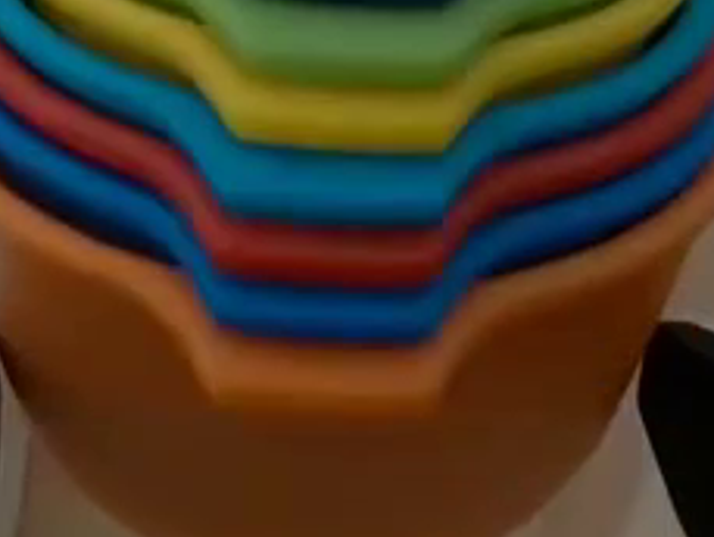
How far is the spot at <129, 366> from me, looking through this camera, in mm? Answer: 81 millimeters or so.
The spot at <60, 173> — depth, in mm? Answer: The camera is 76 millimeters from the spot at <60, 173>.
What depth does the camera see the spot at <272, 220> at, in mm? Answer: Around 71 millimeters.
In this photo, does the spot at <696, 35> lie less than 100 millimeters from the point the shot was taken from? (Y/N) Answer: Y
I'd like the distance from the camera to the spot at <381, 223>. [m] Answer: Its depth is about 0.070 meters.
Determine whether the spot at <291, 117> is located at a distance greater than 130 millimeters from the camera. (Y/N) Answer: N
